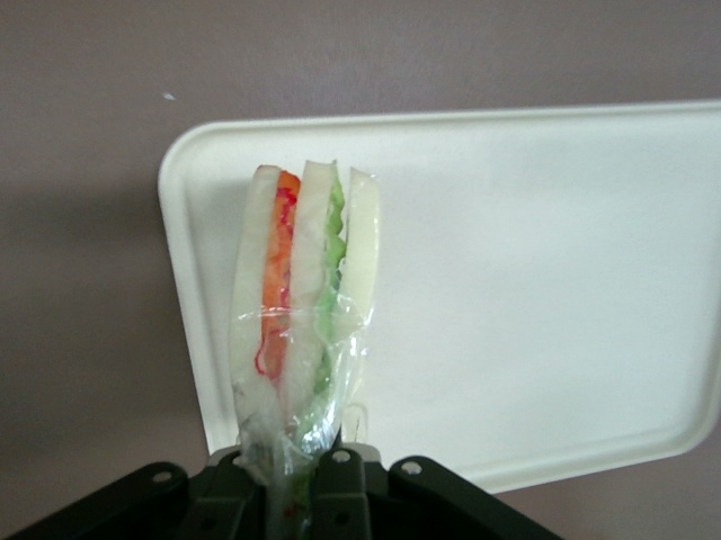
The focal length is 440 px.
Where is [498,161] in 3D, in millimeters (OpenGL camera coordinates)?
(81, 69, -263)

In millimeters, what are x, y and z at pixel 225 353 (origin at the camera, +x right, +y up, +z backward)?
(-82, -47, -259)

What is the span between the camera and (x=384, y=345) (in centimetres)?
28.2

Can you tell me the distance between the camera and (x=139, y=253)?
23.8 cm

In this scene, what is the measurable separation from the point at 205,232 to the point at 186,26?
0.334 feet

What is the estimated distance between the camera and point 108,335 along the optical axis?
247mm

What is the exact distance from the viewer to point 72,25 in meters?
0.203

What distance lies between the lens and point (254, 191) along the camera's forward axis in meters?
0.151

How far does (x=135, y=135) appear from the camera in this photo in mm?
221

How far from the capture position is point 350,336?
0.135 meters

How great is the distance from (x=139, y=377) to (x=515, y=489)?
0.286 metres

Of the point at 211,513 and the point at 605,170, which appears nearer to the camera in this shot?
the point at 211,513

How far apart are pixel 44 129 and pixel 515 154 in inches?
9.97

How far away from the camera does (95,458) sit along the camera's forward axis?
26.6 cm

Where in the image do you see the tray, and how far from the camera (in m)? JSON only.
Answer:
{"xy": [541, 281], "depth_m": 0.292}

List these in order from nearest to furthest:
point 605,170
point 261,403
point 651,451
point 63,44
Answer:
point 261,403, point 63,44, point 605,170, point 651,451

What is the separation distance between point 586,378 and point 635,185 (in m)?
0.142

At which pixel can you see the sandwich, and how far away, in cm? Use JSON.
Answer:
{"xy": [304, 304], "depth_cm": 13.2}

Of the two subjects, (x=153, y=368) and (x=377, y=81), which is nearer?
(x=377, y=81)
